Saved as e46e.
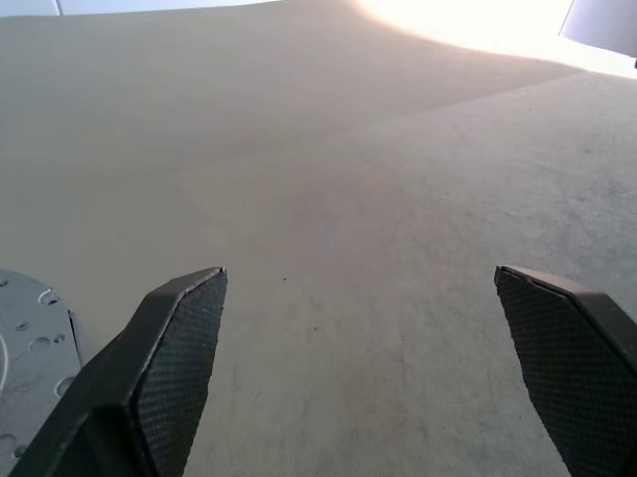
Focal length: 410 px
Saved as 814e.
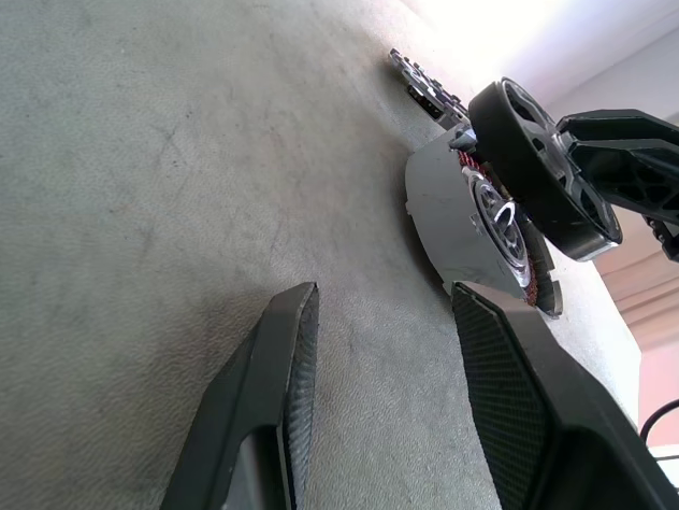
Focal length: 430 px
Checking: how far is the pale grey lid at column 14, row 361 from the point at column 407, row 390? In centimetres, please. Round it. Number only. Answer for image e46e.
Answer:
14
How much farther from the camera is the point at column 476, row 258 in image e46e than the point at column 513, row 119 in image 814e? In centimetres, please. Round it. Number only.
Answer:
5
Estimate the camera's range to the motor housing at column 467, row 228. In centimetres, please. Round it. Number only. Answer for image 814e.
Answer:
15
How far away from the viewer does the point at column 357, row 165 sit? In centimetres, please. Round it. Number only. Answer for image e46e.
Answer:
28
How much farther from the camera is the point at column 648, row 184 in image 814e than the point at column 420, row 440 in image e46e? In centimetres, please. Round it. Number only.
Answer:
4
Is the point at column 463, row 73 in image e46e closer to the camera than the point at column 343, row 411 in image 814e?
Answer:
No.
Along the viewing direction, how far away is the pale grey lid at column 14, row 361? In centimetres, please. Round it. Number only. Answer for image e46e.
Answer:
14
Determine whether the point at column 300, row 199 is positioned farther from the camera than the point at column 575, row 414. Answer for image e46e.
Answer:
Yes.
